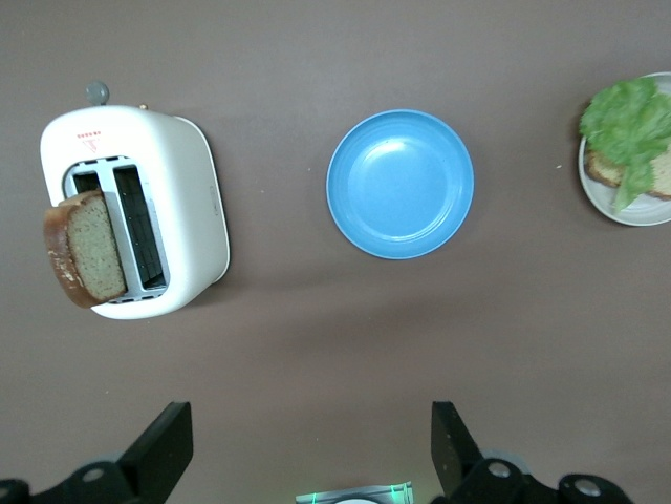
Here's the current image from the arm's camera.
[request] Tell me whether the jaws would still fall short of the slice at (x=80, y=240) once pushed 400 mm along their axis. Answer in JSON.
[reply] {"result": false}
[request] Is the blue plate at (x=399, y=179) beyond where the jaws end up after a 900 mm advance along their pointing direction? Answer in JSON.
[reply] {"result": false}
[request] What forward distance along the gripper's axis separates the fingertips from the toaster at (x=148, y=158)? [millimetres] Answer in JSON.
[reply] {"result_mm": 253}
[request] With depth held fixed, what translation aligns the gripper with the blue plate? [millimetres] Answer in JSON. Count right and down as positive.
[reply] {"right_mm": 94, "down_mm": -134}
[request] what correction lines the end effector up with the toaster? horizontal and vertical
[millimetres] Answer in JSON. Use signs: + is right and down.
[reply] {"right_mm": -181, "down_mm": -139}
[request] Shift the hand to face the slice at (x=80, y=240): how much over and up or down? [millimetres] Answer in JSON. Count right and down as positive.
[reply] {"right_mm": -228, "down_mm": -58}
